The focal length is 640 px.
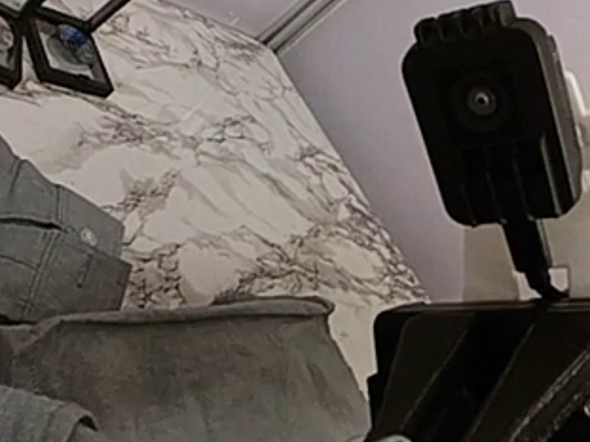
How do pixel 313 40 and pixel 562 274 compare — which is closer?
pixel 562 274

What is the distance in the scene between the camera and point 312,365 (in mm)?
474

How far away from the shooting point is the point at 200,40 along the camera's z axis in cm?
72.5

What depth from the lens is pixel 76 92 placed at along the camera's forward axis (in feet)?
1.549

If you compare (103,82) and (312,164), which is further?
(312,164)

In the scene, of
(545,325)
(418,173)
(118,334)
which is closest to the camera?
(545,325)

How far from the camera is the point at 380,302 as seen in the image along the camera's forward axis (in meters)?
0.656

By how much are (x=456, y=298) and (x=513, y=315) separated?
65.7 cm

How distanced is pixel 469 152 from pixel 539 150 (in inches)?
0.69

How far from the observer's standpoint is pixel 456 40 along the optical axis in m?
0.141

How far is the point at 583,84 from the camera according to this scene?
0.725 metres

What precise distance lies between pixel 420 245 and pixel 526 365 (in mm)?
702

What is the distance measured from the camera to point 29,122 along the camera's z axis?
407mm

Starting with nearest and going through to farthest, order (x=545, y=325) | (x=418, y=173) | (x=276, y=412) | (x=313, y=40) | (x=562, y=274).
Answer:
1. (x=545, y=325)
2. (x=562, y=274)
3. (x=276, y=412)
4. (x=418, y=173)
5. (x=313, y=40)

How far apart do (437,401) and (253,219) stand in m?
0.430

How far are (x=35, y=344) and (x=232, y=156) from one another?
35.5cm

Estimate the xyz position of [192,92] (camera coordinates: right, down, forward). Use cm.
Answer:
(-10.3, -12.8, 62.5)

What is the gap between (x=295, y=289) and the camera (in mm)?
540

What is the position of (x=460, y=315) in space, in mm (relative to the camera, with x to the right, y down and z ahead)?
(42, 24, 160)

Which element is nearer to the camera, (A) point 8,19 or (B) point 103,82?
(A) point 8,19

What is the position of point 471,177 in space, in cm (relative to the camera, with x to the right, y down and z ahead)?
(4.3, -1.1, 15.4)

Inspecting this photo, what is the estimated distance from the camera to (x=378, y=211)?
33.55 inches

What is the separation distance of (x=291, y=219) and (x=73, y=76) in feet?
0.836
